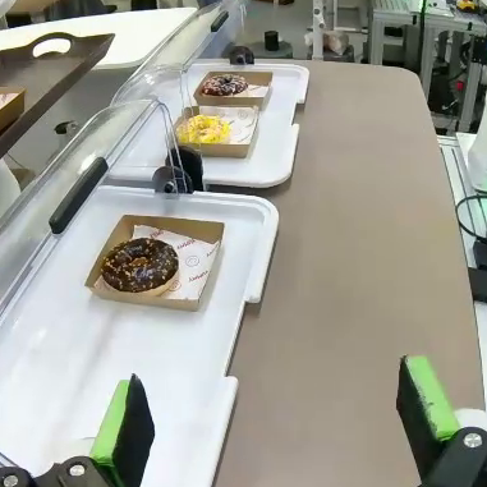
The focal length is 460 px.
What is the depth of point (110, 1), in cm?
406.1
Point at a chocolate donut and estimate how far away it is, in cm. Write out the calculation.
Pixel: (139, 265)
Opposite edges: (100, 265), (178, 265)
Span in pixels = 178 - 100 = 78 px
Real span ≈ 9.2 cm
Depth = focal length · real span / span in pixels = 460 · 9.2 / 78 = 54.3 cm
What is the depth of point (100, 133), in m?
0.466
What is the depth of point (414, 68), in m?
2.824
